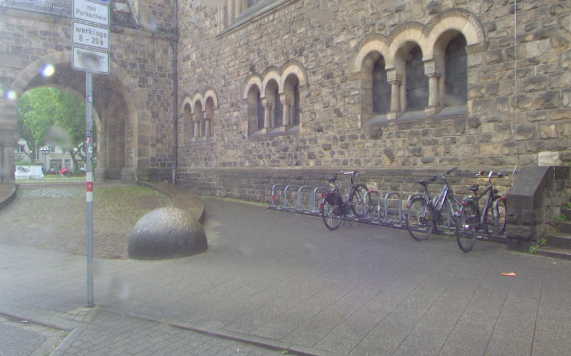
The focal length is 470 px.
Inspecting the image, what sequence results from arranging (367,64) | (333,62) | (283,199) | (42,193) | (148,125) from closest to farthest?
(367,64) → (333,62) → (283,199) → (42,193) → (148,125)

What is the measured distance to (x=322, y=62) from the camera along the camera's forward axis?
12.3m

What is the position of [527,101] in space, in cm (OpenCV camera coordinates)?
(411, -125, 793)

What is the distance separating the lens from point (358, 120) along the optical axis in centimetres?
1124

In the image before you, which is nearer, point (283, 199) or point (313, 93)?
point (313, 93)

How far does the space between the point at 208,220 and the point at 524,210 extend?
6.92m

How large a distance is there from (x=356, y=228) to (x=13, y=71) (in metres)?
14.2

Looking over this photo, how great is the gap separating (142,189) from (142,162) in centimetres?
220

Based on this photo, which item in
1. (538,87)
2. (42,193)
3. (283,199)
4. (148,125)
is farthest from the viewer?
(148,125)

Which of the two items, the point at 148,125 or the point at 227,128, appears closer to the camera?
the point at 227,128

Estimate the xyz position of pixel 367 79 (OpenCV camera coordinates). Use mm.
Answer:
(1990, -2307, 11295)

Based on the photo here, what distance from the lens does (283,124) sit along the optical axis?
47.2 ft

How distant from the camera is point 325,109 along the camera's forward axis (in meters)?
12.3

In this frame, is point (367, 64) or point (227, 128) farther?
point (227, 128)

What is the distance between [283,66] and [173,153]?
27.7 ft

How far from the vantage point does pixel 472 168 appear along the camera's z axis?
884 cm

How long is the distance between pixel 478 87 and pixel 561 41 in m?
1.53

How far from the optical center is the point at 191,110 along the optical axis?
1992cm

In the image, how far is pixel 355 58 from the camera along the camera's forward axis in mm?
11275

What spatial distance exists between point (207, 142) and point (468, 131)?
36.5 feet

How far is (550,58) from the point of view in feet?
25.0

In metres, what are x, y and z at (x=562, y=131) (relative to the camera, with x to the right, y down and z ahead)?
(4.44, -0.72, 7.52)

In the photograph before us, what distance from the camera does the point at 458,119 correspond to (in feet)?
29.8
